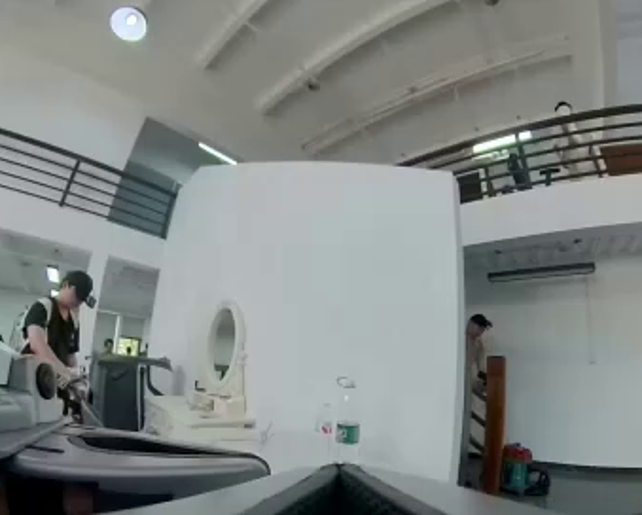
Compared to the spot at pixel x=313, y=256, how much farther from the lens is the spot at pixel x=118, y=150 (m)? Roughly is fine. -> 2.2 m
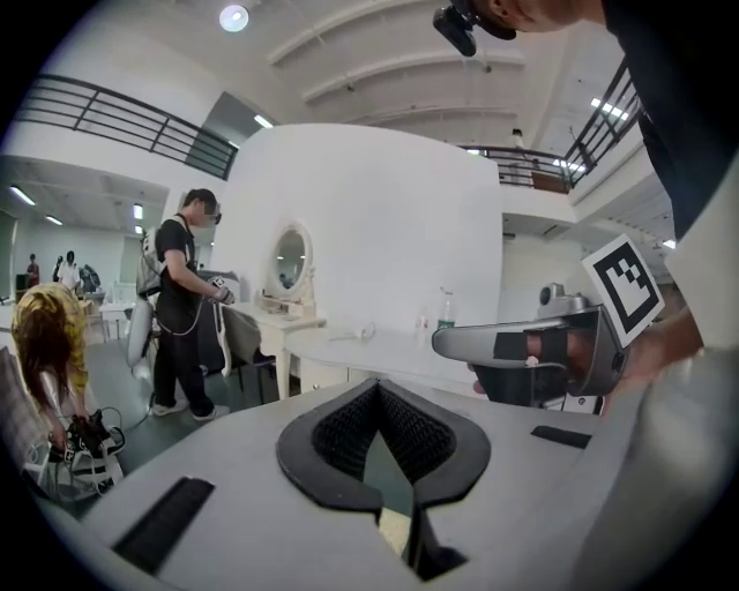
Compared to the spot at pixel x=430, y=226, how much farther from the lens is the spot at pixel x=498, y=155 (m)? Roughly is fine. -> 1.1 m
